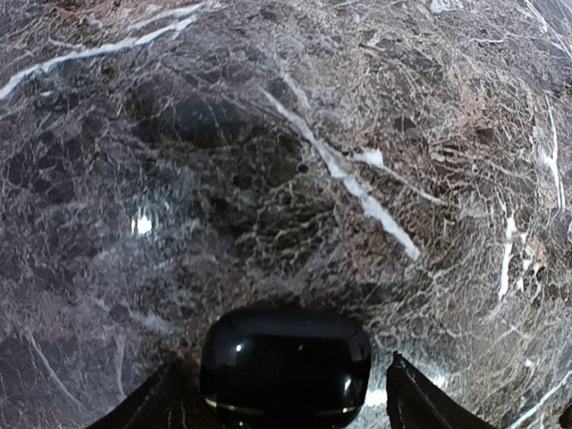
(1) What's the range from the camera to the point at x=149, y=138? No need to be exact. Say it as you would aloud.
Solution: Four inches.
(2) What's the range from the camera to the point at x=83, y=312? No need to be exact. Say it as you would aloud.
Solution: Four inches.
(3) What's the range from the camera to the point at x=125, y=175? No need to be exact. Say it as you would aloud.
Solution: Four inches.
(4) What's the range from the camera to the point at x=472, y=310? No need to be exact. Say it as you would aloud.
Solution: Four inches.
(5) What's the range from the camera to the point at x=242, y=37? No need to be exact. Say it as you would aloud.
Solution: Four inches.
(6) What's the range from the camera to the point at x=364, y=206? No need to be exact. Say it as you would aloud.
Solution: Four inches.
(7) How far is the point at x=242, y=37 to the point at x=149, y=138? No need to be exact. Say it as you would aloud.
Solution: Two inches.
